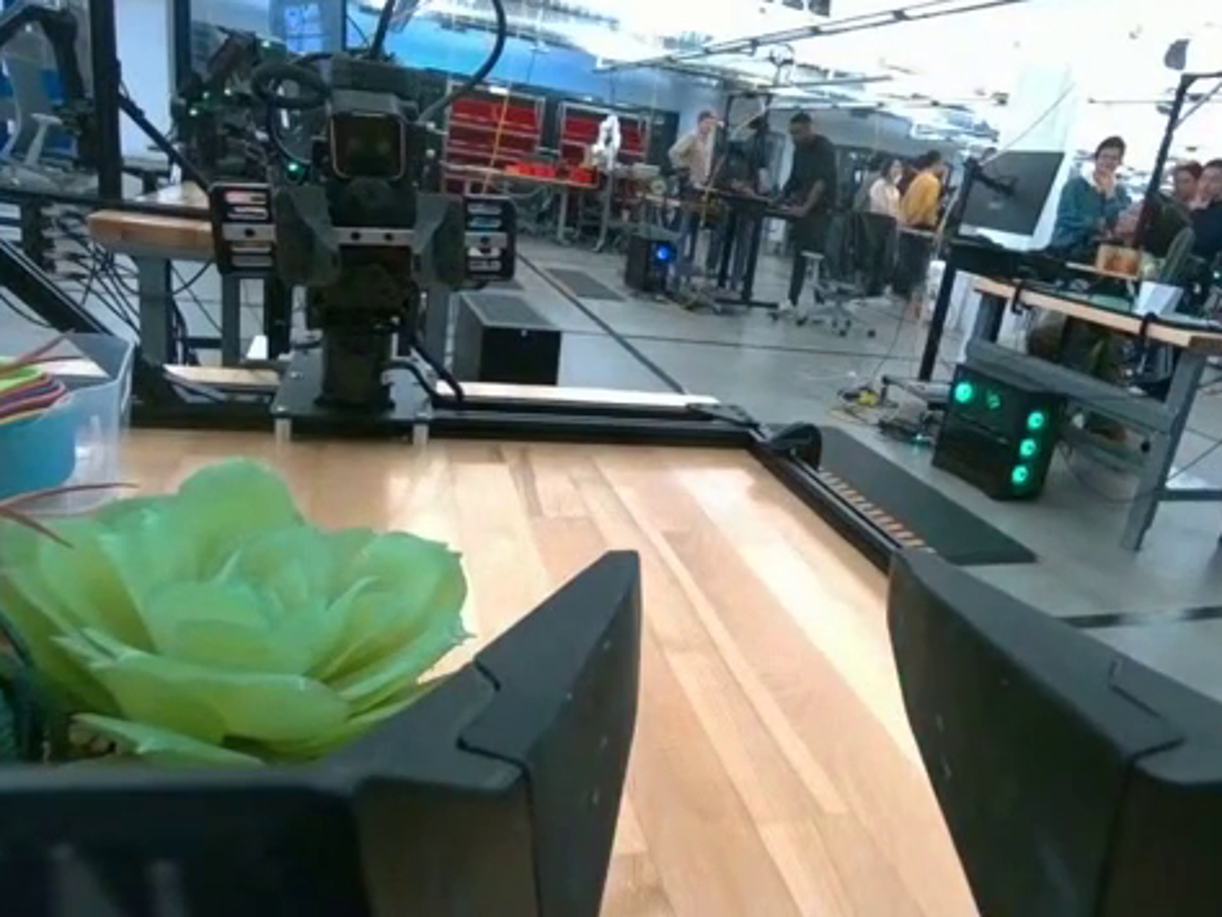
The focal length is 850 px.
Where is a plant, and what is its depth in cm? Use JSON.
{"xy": [231, 631], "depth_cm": 15.0}
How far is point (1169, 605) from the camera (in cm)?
272.4
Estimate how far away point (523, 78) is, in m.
5.432
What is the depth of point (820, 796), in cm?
36.7
